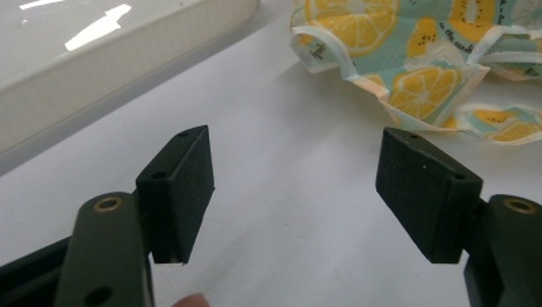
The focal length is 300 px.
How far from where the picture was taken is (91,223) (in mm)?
66

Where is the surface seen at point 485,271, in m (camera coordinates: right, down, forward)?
(0.049, 0.027, 0.065)

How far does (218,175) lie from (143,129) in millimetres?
57

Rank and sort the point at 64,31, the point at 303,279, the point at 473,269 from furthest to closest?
the point at 64,31 > the point at 303,279 > the point at 473,269

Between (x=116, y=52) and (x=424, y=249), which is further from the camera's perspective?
(x=116, y=52)

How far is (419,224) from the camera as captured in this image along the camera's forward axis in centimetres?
8.5

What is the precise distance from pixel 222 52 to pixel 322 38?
86 millimetres

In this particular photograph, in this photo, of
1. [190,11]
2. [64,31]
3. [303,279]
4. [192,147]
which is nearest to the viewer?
[192,147]

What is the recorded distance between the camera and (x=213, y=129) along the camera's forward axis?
18.6cm

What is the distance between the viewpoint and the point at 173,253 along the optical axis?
0.079 m

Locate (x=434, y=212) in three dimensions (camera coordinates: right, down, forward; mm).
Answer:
(44, 16, 78)

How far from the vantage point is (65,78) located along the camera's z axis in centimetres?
16.2

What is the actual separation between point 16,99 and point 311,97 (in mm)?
169

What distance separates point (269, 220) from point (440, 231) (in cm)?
9.4

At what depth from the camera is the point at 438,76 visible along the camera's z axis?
17.5 centimetres

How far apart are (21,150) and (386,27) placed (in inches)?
8.94

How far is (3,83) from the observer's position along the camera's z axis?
14.6 centimetres

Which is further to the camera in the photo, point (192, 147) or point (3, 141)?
point (3, 141)

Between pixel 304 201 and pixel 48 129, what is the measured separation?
0.153 m

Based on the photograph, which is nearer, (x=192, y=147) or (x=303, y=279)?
(x=192, y=147)

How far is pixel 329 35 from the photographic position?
172 millimetres

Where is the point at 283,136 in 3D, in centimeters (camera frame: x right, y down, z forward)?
(0.8, -1.1, 18.9)

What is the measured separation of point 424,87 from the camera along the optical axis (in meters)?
0.177
